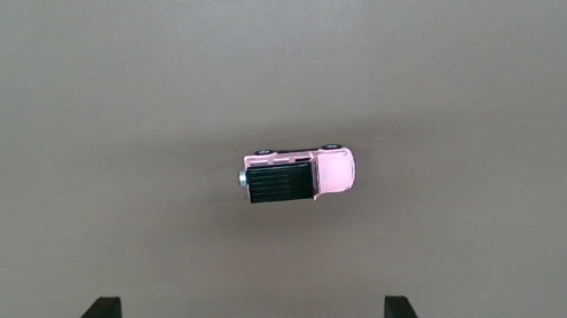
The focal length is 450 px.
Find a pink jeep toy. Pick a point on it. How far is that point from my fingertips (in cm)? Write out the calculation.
Where the fingertips would meet: at (254, 305), depth ≈ 16.4 cm
Pink jeep toy: at (276, 175), depth ≈ 45.6 cm
Forward = object depth - fingertip depth = 45.6 - 16.4 = 29.2 cm
Right of the fingertips ≈ 0.5 cm
Down from the fingertips ≈ -2.3 cm
Distance = sqrt(forward^2 + right^2 + down^2) = sqrt(29.2^2 + 0.5^2 + (-2.3)^2) = 29.3 cm
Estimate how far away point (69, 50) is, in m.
0.502
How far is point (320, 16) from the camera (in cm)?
49.2
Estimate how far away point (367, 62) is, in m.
0.502
